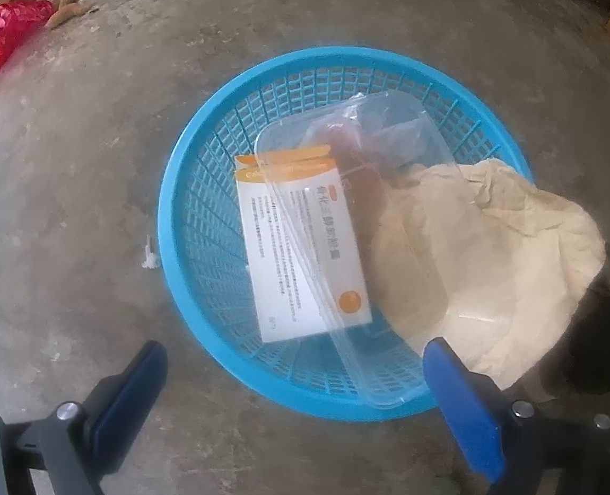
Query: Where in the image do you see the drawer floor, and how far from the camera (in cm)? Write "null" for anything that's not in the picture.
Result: null
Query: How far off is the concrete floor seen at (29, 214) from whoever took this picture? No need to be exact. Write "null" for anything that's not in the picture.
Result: About 40 centimeters.
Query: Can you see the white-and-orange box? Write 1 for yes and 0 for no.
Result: 1
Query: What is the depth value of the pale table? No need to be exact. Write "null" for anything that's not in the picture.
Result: null
